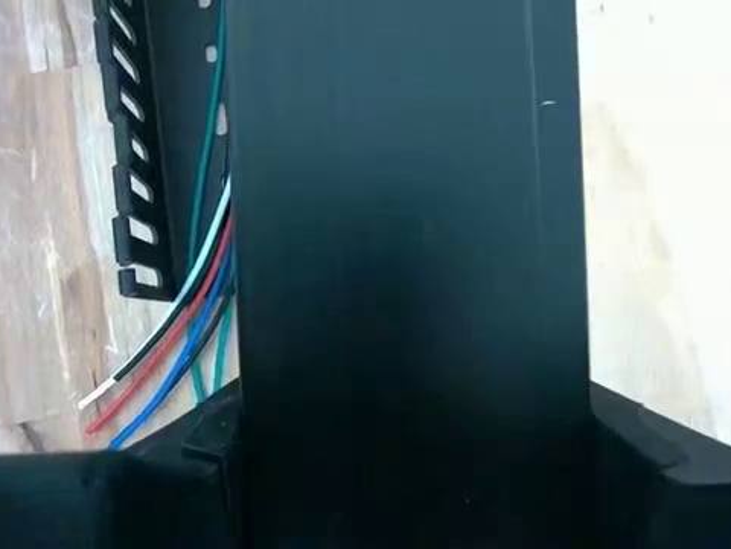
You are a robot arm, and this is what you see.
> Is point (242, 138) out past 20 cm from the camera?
no
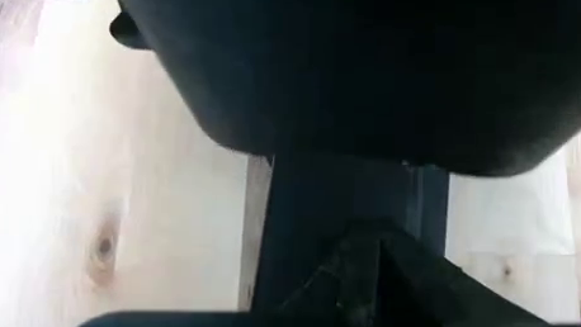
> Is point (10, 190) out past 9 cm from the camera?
yes
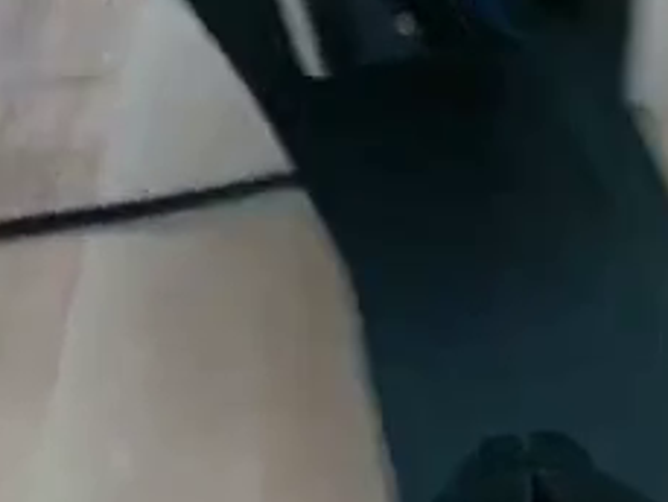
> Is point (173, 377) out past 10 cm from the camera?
yes
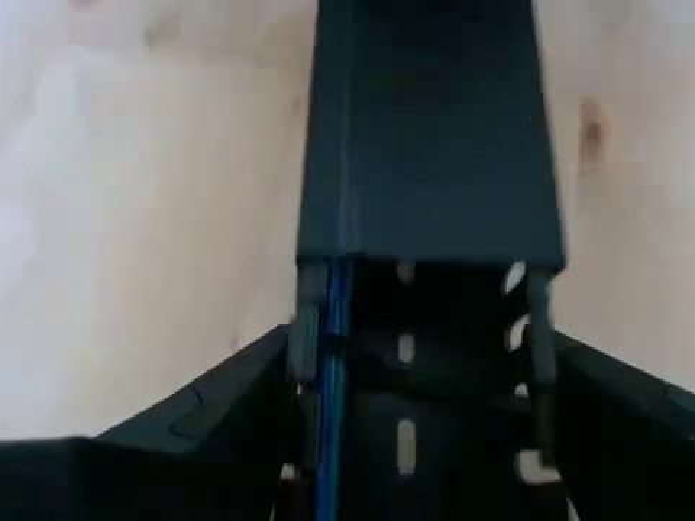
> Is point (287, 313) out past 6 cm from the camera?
yes
